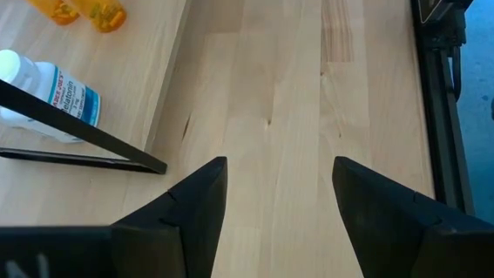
### Gripper stays still; the white bottle near (38,77) moves. Left or right in the image to align?
[A] left [B] right
B

### do the fingertips overshoot the white bottle near (38,77) when the gripper goes 80 mm forward?
[A] No [B] Yes
A

